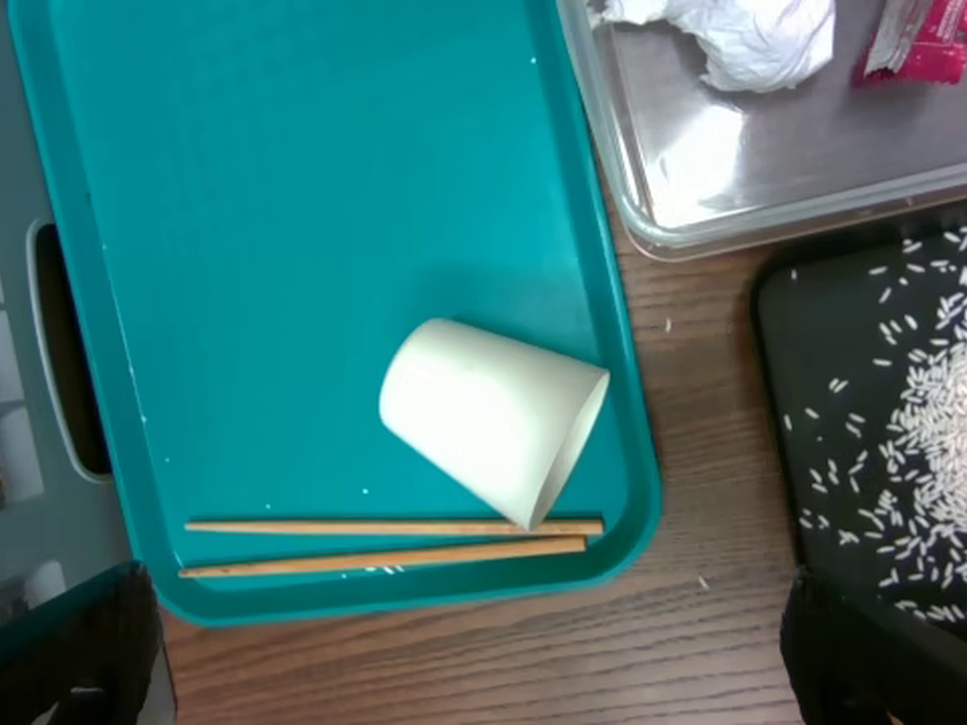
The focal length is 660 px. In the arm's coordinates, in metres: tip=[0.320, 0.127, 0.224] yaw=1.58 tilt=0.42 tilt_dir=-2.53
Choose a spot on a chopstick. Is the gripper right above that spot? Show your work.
Chopstick: pixel (561, 544)
Going straight down, the gripper lands at: (578, 407)
Error right in the picture ≈ -0.012 m
Error up in the picture ≈ -0.076 m
Picture right, in the arm's axes = (cos(yaw), sin(yaw)) = (cos(1.58), sin(1.58)) = (-0.009, 1.000)
Picture up, in the arm's axes = (-sin(yaw), cos(yaw)) = (-1.000, -0.009)
Move = error right × picture right + error up × picture up = -0.012 × (-0.009, 1.000) + (-0.076) × (-1.000, -0.009) = (0.076, -0.011) m
New position = tip + move = (0.320, 0.127) + (0.076, -0.011) = (0.396, 0.116) m
Distance to move = √(0.076² + (-0.011)²) = 0.077 m
Lined up (within 0.02 m)? 0.077 ≥ 0.02, so no
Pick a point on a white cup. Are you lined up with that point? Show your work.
White cup: pixel (488, 401)
Going straight down, the gripper lands at: (578, 407)
Error right in the picture ≈ -0.037 m
Error up in the picture ≈ 0.001 m
Picture right, in the arm's axes = (cos(yaw), sin(yaw)) = (cos(1.58), sin(1.58)) = (-0.009, 1.000)
Picture up, in the arm's axes = (-sin(yaw), cos(yaw)) = (-1.000, -0.009)
Move = error right × picture right + error up × picture up = -0.037 × (-0.009, 1.000) + 0.001 × (-1.000, -0.009) = (-0.001, -0.037) m
New position = tip + move = (0.320, 0.127) + (-0.001, -0.037) = (0.319, 0.090) m
Distance to move = √((-0.001)² + (-0.037)²) = 0.037 m
Lined up (within 0.02 m)? 0.037 ≥ 0.02, so no
